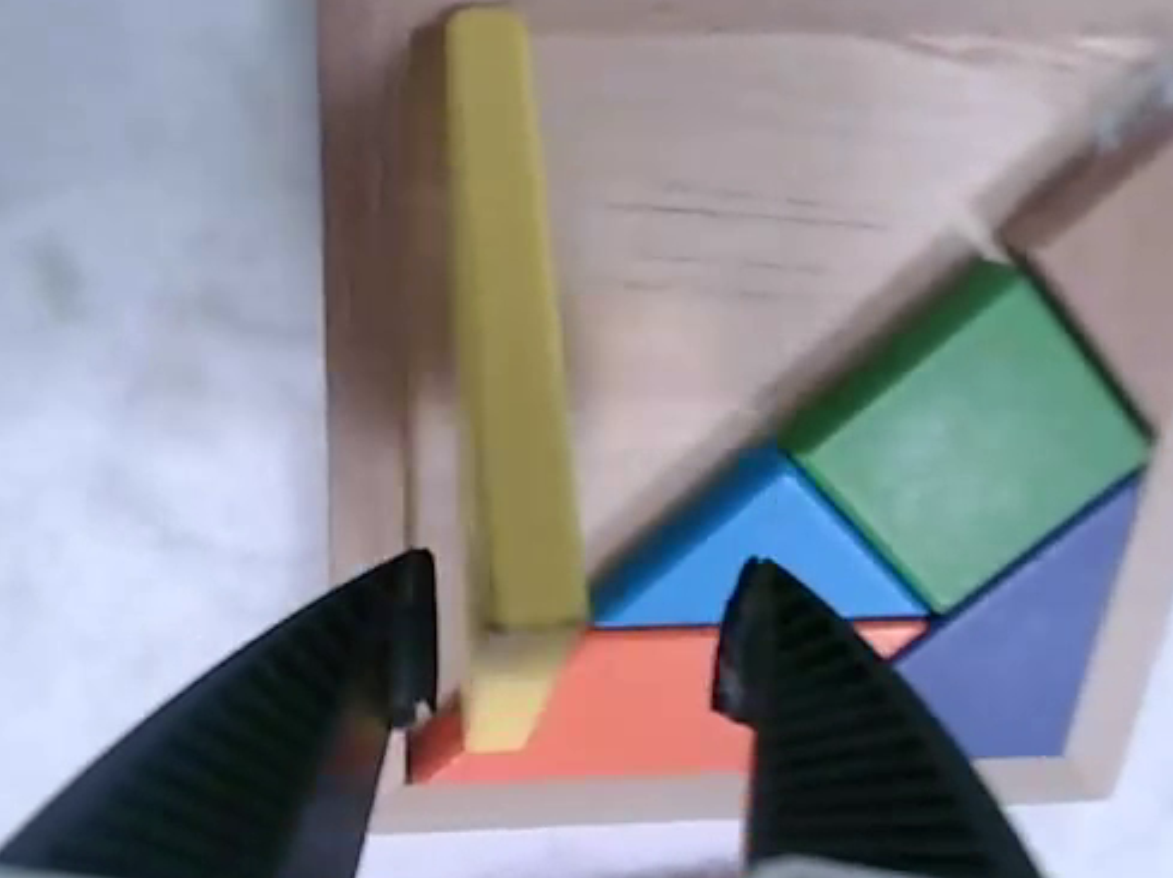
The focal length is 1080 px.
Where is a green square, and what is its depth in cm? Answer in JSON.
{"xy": [979, 428], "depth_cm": 14.2}
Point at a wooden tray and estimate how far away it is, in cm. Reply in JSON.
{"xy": [792, 128], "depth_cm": 13.2}
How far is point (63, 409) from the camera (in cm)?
13.9
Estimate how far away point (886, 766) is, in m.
0.090
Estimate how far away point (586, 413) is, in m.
0.144
